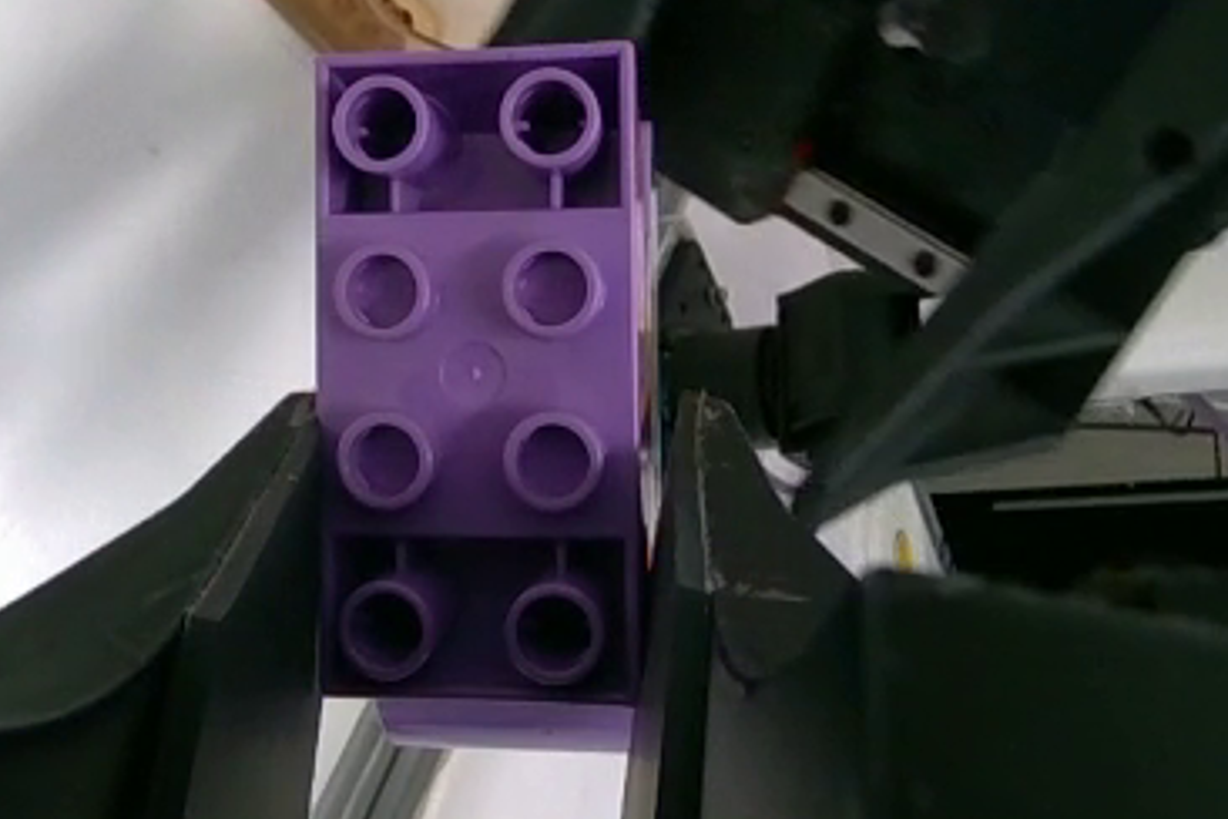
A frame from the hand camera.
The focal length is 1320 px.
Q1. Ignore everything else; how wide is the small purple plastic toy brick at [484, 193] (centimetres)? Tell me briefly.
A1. Probably around 3.2cm.

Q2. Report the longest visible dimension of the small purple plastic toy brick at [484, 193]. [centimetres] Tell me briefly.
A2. Roughly 6.9cm.

